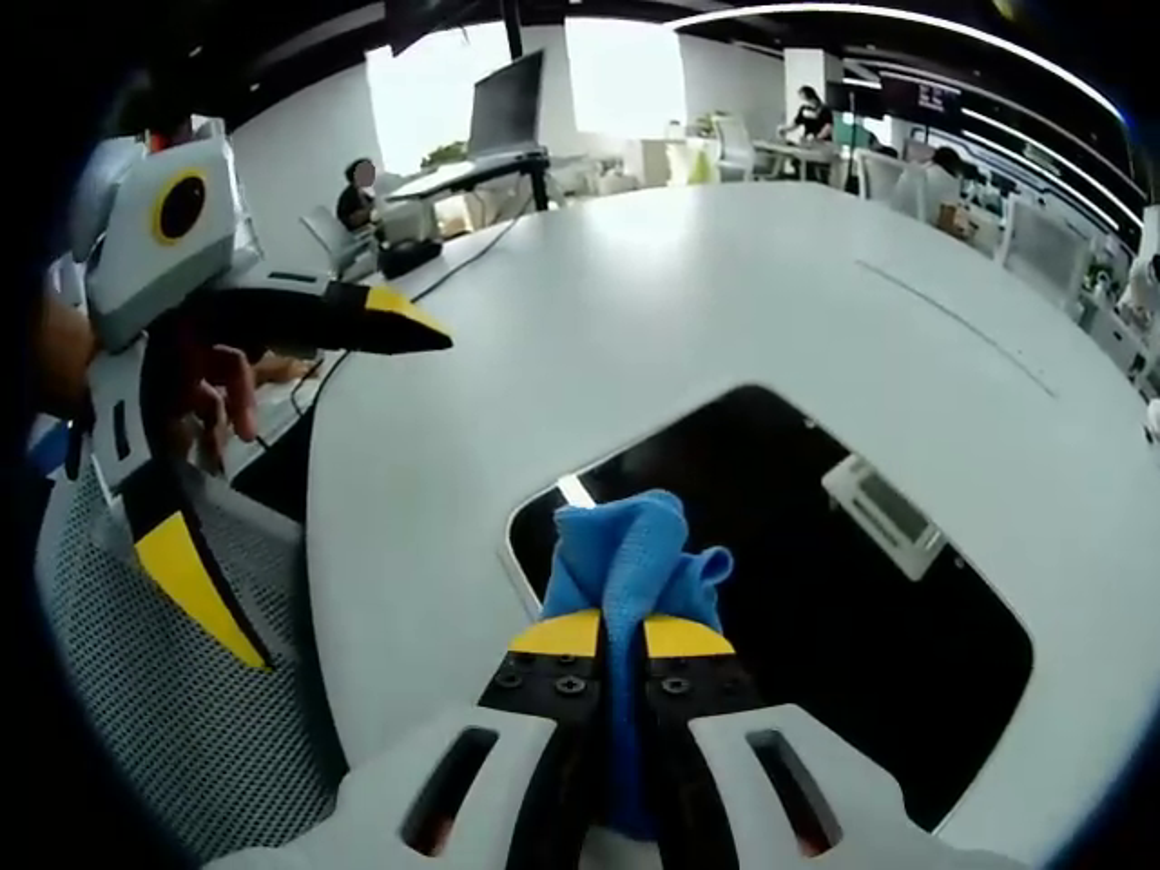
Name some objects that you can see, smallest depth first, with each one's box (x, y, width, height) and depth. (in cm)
1. white rectangular device: [821, 455, 125, 127], 12.4 cm
2. white office chair: [299, 205, 78, 76], 176.0 cm
3. white office chair: [712, 116, 44, 65], 263.0 cm

